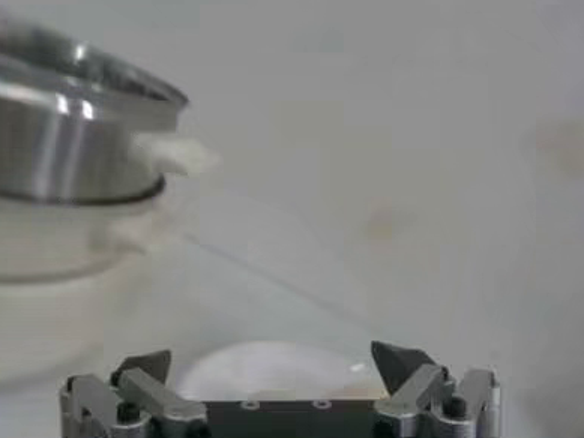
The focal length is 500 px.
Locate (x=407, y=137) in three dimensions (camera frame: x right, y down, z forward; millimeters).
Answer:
(143, -101, 637)

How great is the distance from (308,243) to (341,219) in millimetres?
56

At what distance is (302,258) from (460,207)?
0.697ft

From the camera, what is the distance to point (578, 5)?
0.580 metres

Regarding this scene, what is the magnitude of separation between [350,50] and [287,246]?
0.268 meters

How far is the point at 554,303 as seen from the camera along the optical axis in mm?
625

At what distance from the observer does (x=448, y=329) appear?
0.657m

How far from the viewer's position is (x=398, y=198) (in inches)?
25.56

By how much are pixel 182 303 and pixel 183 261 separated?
90 millimetres

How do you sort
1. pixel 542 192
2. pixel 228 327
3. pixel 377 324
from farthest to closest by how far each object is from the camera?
pixel 377 324 → pixel 542 192 → pixel 228 327

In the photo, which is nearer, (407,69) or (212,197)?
(407,69)

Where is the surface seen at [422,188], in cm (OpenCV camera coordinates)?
(16.3, -3.8, 64.1)

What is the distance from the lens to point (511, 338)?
0.642 meters

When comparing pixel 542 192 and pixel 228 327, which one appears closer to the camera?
pixel 228 327

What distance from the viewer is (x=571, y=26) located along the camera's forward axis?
58.4 cm

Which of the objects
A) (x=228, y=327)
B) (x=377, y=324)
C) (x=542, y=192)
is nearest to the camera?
(x=228, y=327)

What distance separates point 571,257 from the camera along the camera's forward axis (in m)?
0.614

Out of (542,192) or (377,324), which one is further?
(377,324)

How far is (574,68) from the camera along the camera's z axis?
1.930 feet

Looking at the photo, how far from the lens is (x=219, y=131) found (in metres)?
0.690

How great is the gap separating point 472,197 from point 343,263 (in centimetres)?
18.1

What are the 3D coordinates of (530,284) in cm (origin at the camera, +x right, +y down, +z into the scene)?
(29.2, 8.1, 62.8)

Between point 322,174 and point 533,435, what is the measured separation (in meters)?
0.438
